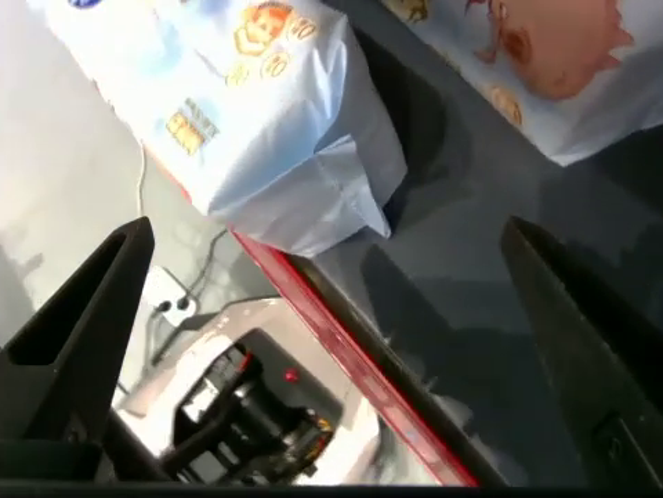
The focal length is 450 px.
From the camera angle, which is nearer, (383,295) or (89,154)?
(383,295)

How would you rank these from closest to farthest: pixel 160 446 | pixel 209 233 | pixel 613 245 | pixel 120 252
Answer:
pixel 120 252
pixel 613 245
pixel 160 446
pixel 209 233

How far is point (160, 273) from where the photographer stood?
1303 mm

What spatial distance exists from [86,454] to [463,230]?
18.9 cm

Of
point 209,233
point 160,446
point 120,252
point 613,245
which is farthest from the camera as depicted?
point 209,233

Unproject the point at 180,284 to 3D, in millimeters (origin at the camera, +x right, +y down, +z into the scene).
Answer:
(-447, 104, 1291)

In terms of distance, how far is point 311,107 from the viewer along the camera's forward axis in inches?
5.27

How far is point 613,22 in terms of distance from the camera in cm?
12.8

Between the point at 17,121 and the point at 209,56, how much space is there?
1843mm

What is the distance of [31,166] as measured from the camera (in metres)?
1.51

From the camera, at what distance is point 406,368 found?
0.21 meters

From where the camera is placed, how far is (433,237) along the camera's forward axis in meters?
0.22

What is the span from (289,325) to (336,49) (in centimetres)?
85.3

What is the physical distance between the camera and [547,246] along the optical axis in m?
0.11

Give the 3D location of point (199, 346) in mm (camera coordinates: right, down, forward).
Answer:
(-298, 220, 989)

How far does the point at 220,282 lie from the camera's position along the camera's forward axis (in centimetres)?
125.9

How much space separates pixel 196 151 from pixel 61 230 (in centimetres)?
156.5

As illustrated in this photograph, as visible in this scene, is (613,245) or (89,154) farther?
(89,154)

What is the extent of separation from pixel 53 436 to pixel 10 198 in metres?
1.85

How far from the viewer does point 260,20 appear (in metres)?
0.14

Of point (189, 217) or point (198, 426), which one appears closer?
point (198, 426)

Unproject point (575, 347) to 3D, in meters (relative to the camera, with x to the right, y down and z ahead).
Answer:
(0.048, 0.020, 0.093)

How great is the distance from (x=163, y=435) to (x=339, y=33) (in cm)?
106.0
